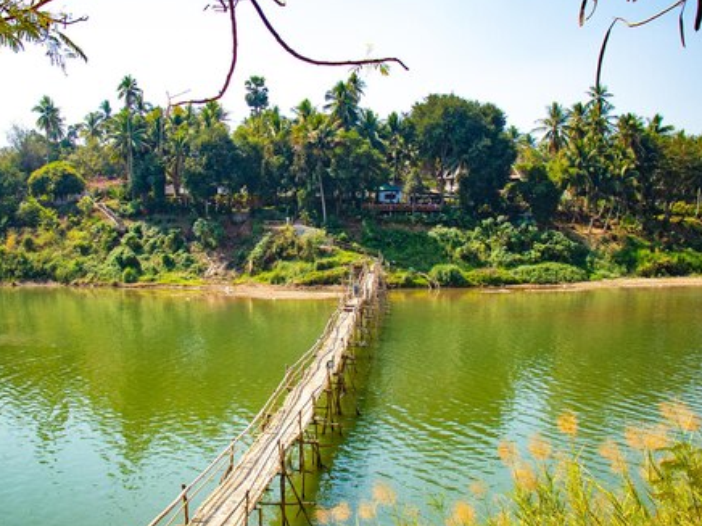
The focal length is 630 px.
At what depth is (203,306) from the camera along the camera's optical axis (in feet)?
128

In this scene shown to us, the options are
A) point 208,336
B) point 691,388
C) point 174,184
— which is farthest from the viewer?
point 174,184

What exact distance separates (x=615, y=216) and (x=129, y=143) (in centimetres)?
4242

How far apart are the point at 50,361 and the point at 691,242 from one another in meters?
49.0

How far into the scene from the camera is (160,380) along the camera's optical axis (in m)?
22.3

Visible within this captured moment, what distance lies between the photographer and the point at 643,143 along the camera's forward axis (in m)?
52.4

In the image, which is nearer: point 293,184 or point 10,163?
point 293,184

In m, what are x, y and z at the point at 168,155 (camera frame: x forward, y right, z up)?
(52.86, -15.87, 9.36)

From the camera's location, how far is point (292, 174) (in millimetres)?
51153

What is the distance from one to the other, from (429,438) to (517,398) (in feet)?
16.0

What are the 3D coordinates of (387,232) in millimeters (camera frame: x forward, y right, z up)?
(51463, 2867, 2519)

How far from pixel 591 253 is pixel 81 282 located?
4037 centimetres

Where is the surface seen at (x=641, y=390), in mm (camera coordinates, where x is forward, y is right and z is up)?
(21132, 9186, -4022)

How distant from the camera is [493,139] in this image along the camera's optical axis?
175 feet

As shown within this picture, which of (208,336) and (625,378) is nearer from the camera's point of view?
(625,378)

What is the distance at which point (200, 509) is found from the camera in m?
10.5

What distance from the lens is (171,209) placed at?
54.3 metres

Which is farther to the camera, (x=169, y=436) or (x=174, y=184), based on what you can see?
(x=174, y=184)

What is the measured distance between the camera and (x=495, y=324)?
32.6m

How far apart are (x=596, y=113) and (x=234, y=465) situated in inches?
1981

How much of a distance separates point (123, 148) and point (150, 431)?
40371mm

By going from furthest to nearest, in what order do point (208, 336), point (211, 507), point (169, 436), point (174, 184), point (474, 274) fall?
point (174, 184), point (474, 274), point (208, 336), point (169, 436), point (211, 507)

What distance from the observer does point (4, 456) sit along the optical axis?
616 inches
